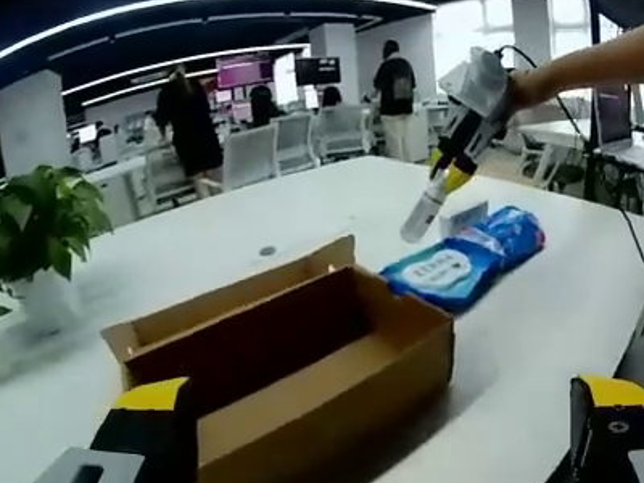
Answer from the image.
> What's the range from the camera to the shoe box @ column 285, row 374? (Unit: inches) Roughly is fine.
14 inches
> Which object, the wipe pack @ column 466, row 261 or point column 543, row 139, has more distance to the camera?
point column 543, row 139
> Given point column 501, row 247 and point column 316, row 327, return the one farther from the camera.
point column 501, row 247
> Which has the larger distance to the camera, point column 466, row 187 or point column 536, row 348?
point column 466, row 187
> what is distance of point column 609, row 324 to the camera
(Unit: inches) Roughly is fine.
12 inches
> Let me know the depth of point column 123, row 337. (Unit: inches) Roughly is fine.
14 inches
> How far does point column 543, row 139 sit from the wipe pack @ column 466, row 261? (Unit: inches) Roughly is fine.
80 inches
